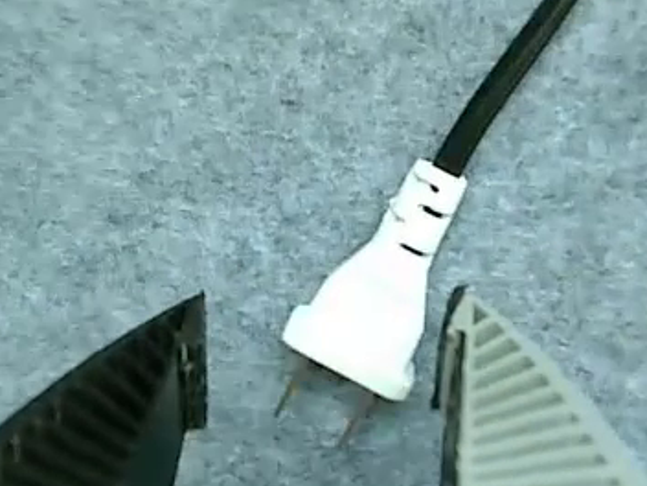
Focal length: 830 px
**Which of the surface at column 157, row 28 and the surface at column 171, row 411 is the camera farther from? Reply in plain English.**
The more distant is the surface at column 157, row 28.

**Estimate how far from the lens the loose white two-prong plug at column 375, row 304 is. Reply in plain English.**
Roughly 17.7 cm from the viewpoint.

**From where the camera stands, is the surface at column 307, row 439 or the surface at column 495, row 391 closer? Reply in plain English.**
The surface at column 495, row 391 is nearer the lens.

